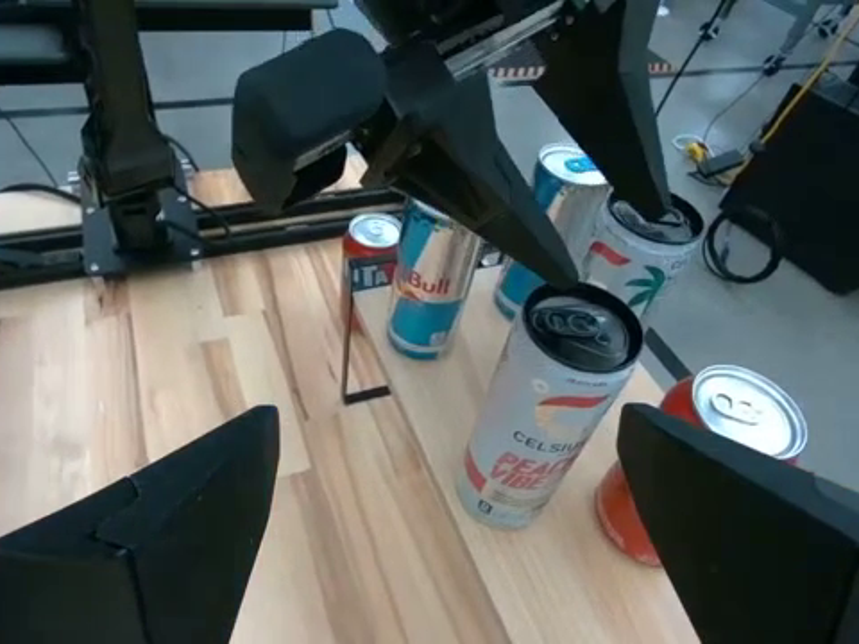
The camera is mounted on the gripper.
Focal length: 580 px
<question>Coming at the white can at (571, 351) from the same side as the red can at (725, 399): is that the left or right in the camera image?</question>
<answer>Right</answer>
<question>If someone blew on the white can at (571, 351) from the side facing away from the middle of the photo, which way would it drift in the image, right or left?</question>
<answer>Left</answer>
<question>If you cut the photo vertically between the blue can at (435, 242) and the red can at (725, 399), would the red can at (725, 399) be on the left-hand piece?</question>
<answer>No</answer>
